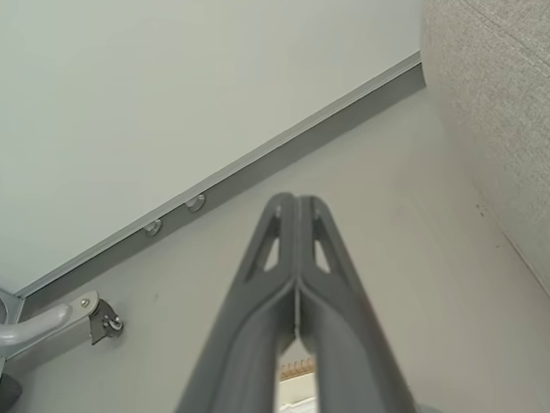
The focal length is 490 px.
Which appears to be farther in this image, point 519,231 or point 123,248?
point 123,248

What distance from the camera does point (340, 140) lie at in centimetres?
81.1

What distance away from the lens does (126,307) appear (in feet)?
2.876

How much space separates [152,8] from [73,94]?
174 mm

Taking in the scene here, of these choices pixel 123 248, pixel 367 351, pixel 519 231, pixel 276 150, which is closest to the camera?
pixel 367 351

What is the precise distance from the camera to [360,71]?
2.366ft

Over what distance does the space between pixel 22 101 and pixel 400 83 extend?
582 mm

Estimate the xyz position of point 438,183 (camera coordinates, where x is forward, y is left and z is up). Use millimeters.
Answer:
(652, -219, 31)

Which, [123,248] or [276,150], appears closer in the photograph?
[276,150]

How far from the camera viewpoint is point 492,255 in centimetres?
55.5

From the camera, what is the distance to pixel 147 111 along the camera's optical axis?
0.721 metres

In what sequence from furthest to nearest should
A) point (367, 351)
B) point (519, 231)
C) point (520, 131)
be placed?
point (519, 231)
point (520, 131)
point (367, 351)

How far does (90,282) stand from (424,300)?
68.5 cm

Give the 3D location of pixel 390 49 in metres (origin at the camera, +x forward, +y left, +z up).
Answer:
(0.703, -0.171, 0.231)

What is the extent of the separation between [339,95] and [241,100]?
15.3 cm

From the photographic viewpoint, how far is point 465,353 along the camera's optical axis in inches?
20.15

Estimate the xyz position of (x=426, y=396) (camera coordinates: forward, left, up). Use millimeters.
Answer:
(514, -156, -194)

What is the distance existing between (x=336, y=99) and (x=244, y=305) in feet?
2.314

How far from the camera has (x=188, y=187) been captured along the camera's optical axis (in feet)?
2.726

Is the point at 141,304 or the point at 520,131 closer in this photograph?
the point at 520,131

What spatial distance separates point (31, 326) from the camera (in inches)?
32.67

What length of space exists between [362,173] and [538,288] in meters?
0.301

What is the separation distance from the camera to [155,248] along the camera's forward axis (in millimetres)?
928
